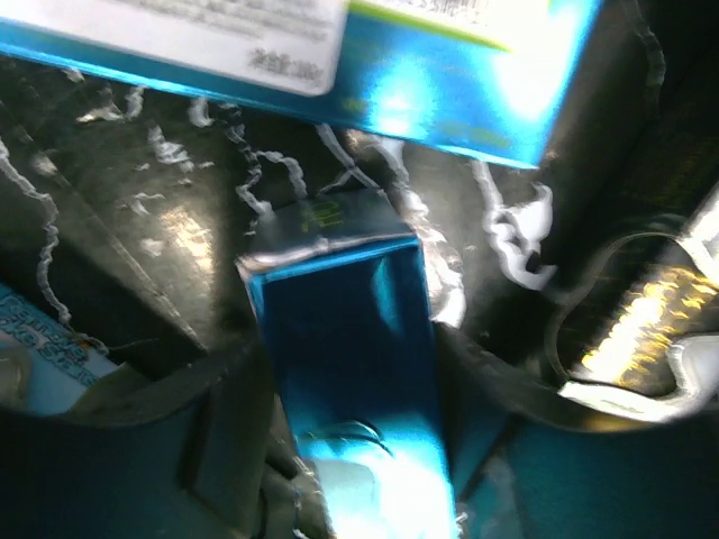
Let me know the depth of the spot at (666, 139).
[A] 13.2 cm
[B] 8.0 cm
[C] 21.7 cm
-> [A]
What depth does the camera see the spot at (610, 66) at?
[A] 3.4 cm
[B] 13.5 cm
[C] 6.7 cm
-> [B]
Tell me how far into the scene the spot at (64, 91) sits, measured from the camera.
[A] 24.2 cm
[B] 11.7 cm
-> [B]
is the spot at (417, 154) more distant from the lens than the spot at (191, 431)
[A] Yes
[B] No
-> [A]
